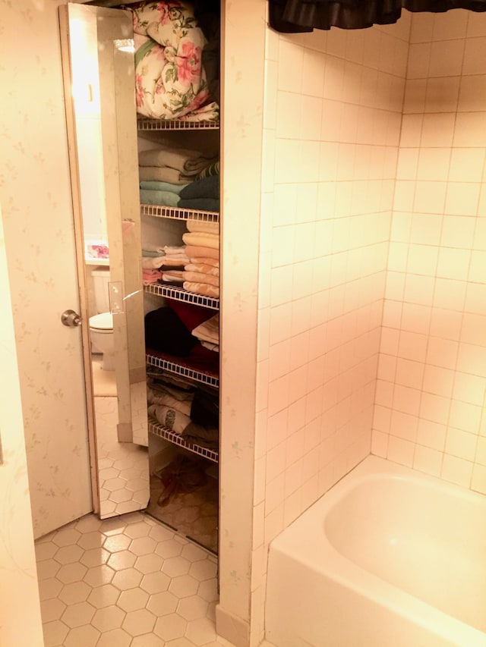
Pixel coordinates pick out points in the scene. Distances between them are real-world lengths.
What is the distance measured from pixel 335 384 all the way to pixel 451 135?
1.01 meters

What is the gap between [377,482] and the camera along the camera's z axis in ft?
7.41

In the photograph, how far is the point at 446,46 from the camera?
6.40 feet

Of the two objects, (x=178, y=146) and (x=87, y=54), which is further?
(x=178, y=146)

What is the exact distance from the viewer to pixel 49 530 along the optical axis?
91.5 inches

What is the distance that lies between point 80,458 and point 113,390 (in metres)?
0.35

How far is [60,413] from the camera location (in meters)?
2.23

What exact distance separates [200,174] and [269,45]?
2.62 ft

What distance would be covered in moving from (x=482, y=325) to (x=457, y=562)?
0.93 m

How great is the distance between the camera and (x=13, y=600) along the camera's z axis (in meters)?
1.08

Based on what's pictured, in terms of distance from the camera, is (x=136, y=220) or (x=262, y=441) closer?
(x=262, y=441)

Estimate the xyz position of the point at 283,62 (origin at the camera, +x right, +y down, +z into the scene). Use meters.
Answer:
(0.11, -0.68, 1.43)

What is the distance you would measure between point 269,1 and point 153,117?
775mm

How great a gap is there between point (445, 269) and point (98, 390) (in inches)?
58.0

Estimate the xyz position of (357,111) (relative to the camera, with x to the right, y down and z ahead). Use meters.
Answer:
(0.37, -0.69, 1.78)

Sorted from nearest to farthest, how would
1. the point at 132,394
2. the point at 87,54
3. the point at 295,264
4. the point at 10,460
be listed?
the point at 10,460 → the point at 295,264 → the point at 87,54 → the point at 132,394

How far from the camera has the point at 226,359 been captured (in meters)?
1.65

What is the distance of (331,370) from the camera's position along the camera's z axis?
77.9 inches

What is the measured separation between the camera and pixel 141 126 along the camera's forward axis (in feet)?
7.06

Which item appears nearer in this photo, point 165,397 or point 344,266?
point 344,266

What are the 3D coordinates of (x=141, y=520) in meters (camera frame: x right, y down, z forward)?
(-0.46, 0.89, 2.45)

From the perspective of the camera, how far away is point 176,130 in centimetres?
207

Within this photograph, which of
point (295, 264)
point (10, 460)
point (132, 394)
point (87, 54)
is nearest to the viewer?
point (10, 460)
